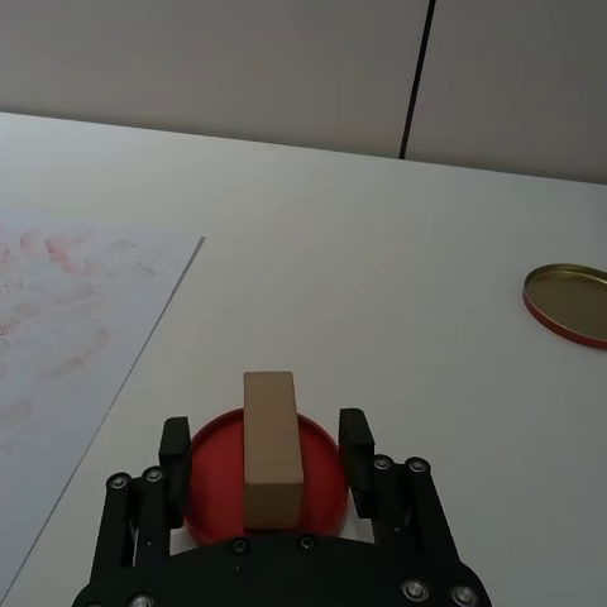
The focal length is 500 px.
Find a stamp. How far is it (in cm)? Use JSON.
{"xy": [271, 445], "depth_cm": 15.7}
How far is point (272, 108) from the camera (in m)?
0.409
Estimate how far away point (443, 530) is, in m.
0.130
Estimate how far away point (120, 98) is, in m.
0.438
